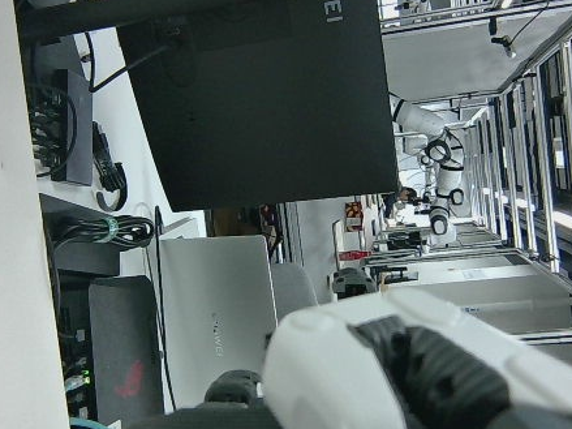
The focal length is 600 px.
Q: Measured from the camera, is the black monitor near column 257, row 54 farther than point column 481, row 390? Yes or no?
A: yes
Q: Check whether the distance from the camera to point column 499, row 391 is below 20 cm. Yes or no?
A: yes
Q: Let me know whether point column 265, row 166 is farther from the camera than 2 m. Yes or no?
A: no
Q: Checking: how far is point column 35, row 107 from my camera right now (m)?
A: roughly 0.720 m
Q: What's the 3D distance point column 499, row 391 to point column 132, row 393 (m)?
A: roughly 0.805 m
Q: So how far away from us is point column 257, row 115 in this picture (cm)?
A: roughly 78.9 cm
